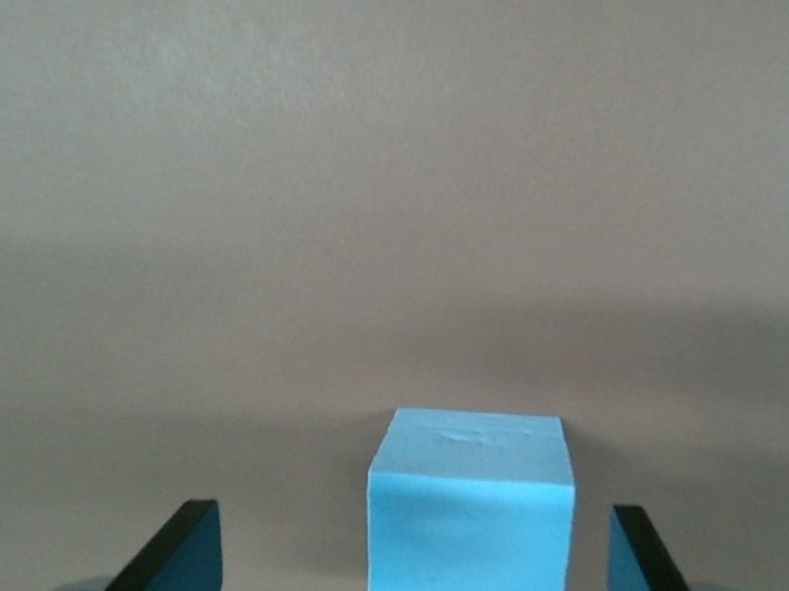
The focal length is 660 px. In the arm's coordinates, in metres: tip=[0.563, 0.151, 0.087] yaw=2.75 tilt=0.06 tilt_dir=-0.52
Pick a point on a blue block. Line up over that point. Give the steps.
Blue block: pixel (469, 535)
Where the gripper would land: (434, 463)
Gap right in the image ≈ 0.011 m
Gap up in the image ≈ -0.018 m
Image right, in the arm's axes = (cos(yaw), sin(yaw)) = (cos(2.75), sin(2.75)) = (-0.924, 0.382)
Image up, in the arm's axes = (-sin(yaw), cos(yaw)) = (-0.382, -0.924)
Move = gap right × image right + gap up × image up = 0.011 × (-0.924, 0.382) + (-0.018) × (-0.382, -0.924) = (-0.003, 0.021) m
Target = tip + move = (0.563, 0.151) + (-0.003, 0.021) = (0.560, 0.172) m
Length of the move = √((-0.003)² + 0.021²) = 0.021 m
Already lined up (within 0.02 m)? 0.021 ≥ 0.02, so no
